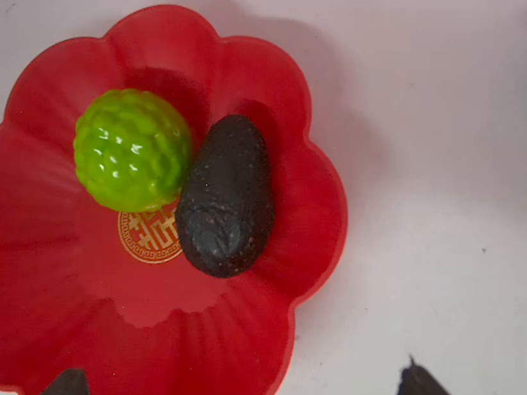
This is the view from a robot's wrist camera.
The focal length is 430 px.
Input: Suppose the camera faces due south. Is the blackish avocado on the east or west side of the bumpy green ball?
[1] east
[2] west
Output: [2] west
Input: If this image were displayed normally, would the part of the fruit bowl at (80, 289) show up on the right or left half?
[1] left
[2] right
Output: [1] left
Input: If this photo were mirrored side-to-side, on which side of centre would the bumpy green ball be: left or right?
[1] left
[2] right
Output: [2] right
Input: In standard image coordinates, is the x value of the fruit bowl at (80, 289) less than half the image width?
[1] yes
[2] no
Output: [1] yes
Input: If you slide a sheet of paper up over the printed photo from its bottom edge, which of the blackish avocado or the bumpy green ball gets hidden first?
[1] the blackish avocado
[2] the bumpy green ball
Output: [1] the blackish avocado
